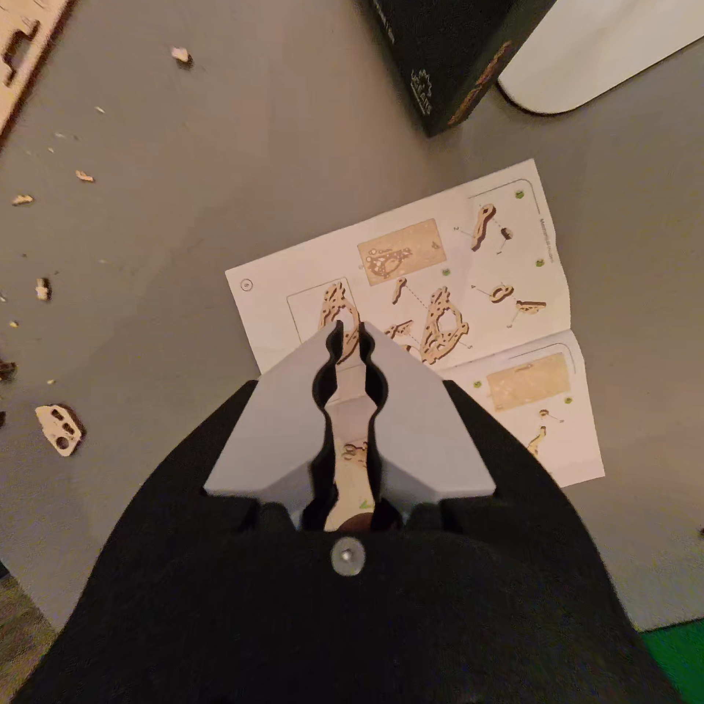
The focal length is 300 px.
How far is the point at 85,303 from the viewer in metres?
0.16

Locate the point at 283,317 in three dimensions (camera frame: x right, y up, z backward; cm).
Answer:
(-3.8, 1.9, -16.2)

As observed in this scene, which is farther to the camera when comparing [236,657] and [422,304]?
[422,304]

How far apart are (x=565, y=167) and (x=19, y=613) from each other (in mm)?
1933

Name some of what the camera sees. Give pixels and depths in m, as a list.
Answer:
- paper instruction sheet (438, 289): 0.156 m

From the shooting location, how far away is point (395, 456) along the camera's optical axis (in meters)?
0.07

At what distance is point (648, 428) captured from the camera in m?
0.16

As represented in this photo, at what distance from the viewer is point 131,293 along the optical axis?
0.16 m

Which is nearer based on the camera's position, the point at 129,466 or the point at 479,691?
the point at 479,691

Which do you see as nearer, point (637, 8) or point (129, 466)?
point (637, 8)

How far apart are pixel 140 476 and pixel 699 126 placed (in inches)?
13.69

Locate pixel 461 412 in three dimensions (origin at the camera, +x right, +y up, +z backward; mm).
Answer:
(31, -17, -83)

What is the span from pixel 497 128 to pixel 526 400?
5.42 inches

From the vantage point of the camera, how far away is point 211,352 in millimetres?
167

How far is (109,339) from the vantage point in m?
0.17

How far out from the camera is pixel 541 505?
0.06 meters

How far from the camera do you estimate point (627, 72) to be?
0.13 metres

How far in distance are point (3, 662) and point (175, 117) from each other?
2.03 meters
